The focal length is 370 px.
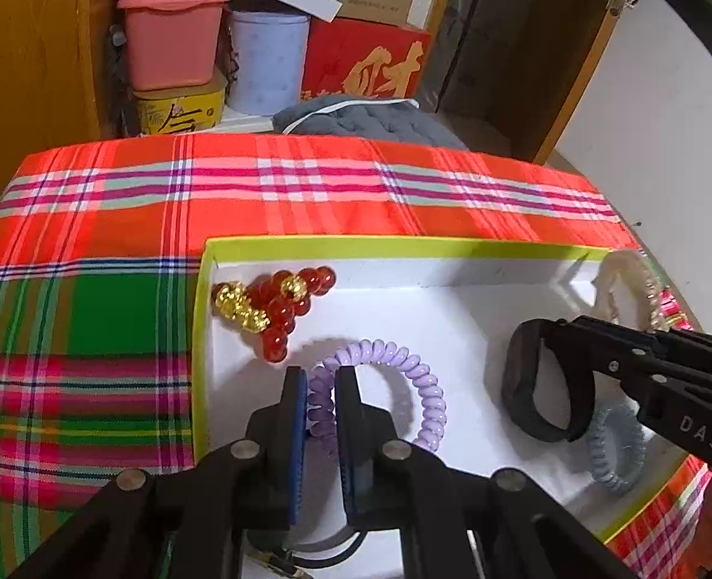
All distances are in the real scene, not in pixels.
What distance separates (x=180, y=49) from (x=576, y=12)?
166.5 centimetres

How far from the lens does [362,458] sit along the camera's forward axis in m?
0.08

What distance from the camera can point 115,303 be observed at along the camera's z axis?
0.14 metres

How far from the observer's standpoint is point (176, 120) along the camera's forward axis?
64.1cm

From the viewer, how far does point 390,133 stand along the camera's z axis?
0.74 meters

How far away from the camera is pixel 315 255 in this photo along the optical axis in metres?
0.16

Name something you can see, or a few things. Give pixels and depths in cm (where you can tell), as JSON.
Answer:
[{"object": "pink tub", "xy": [173, 39], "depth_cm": 52.2}, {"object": "grey-blue spiral tie", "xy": [618, 450]}, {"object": "purple spiral hair tie", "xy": [424, 389]}, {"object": "black band", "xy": [533, 389]}]

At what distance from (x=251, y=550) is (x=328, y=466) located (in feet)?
0.14

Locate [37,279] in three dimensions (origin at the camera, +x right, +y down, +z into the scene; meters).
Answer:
(-0.157, -0.004, 0.135)

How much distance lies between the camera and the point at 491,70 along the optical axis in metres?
1.61

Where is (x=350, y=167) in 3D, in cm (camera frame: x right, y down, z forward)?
(-0.3, -8.5, 25.0)

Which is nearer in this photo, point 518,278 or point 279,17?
point 518,278

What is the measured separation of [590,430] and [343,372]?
0.14 m

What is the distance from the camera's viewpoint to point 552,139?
100.6 centimetres

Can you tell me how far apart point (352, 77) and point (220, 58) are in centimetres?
37.5

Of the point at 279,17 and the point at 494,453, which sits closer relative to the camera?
the point at 494,453

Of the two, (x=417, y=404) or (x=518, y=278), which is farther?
(x=518, y=278)

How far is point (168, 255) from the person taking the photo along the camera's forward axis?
0.17 metres
